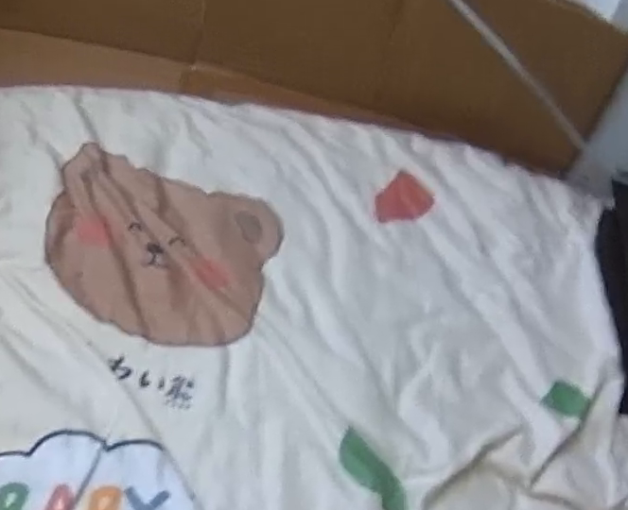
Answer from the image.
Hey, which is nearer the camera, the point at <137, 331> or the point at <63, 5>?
point at <137, 331>
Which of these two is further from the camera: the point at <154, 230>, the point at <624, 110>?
point at <624, 110>
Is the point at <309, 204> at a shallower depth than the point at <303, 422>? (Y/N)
N
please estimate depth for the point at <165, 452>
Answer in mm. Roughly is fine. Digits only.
470
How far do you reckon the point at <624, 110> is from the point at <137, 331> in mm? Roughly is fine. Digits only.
566
